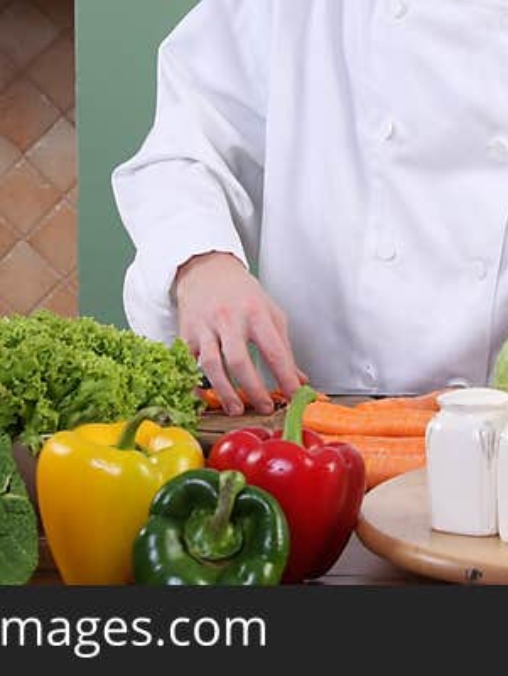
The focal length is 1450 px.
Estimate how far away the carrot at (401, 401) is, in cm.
130.4
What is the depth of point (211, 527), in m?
0.830
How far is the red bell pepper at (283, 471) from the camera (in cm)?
91.9
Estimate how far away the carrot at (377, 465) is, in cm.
113.1
